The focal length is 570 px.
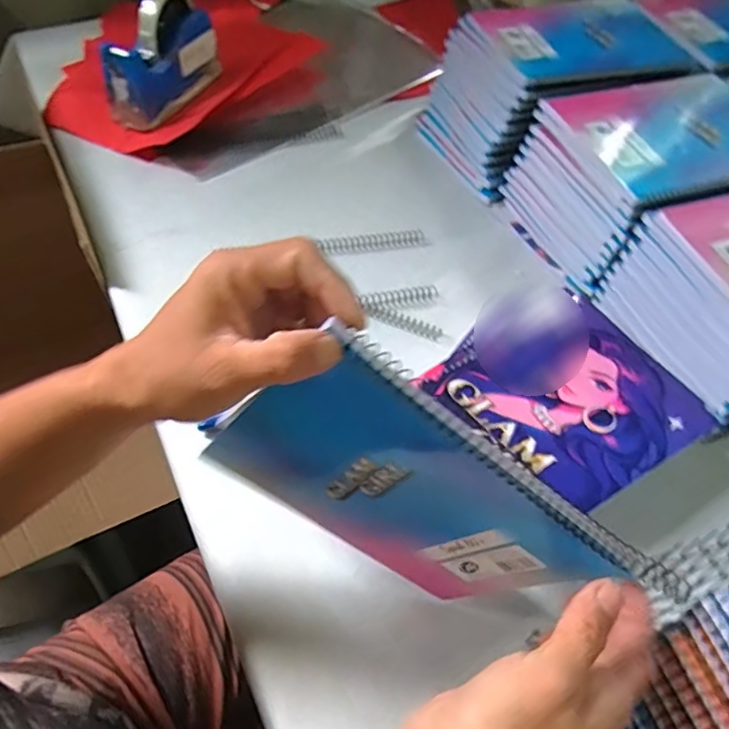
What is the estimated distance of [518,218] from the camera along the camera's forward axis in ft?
2.098

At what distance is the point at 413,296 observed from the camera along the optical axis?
56.2 cm

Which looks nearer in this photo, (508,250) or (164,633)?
(164,633)

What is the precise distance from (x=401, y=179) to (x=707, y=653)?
549mm

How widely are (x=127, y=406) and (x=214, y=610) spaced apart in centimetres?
34.8

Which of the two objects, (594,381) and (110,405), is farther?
(594,381)

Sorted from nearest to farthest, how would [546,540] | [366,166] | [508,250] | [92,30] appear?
1. [546,540]
2. [508,250]
3. [366,166]
4. [92,30]

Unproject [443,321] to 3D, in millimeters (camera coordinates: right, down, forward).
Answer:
(73, -40, 550)

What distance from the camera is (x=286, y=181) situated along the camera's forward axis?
26.49 inches

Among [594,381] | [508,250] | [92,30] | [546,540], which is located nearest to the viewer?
[546,540]

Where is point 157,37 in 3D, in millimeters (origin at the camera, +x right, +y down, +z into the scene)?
(-246, -386, 676)

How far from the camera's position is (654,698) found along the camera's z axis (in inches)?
12.33

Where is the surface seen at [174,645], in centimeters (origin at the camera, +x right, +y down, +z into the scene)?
(-16.7, 24.7, 48.4)

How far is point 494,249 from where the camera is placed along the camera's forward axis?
62.1 centimetres

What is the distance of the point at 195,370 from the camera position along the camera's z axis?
9.38 inches

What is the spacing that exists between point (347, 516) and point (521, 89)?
471 mm

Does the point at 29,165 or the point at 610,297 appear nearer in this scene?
the point at 610,297

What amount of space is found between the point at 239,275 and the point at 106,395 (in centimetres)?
8.4

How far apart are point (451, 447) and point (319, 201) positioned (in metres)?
0.474

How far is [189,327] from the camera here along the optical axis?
24.1cm

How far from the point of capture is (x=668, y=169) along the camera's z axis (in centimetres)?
52.6

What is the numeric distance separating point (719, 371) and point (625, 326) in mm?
96

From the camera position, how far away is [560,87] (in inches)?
23.14
